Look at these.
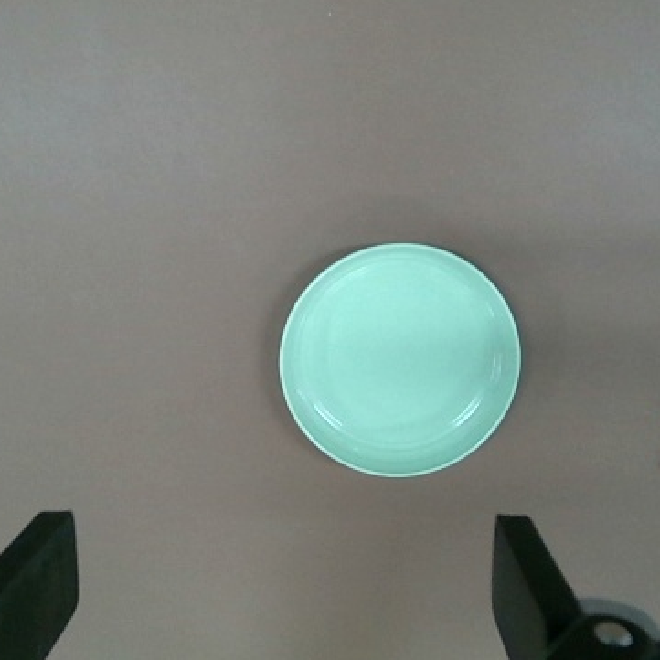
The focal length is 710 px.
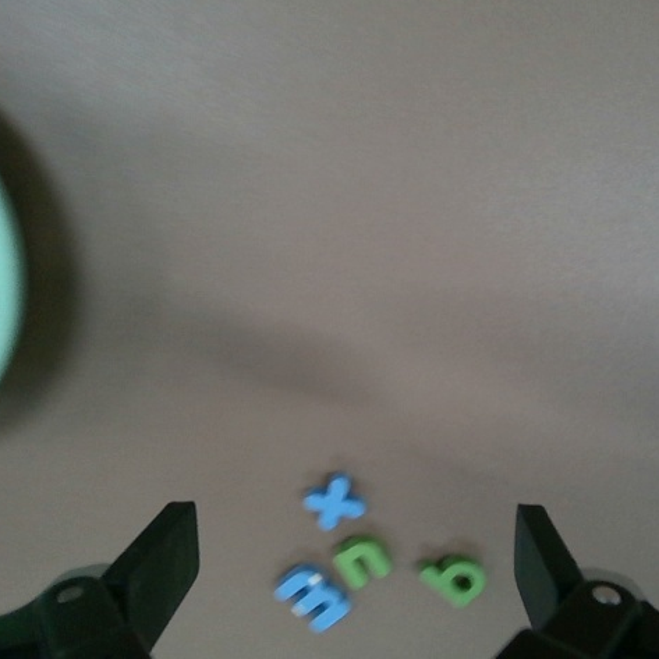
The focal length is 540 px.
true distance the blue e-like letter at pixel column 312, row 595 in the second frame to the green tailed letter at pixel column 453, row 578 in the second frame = 8 cm
